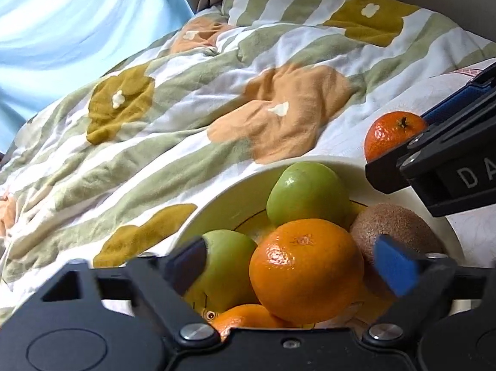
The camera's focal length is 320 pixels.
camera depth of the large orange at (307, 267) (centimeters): 15.4
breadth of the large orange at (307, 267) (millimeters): 60
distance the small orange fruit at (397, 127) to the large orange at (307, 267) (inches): 3.2
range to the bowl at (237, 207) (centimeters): 23.9
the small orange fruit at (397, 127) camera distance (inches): 5.8
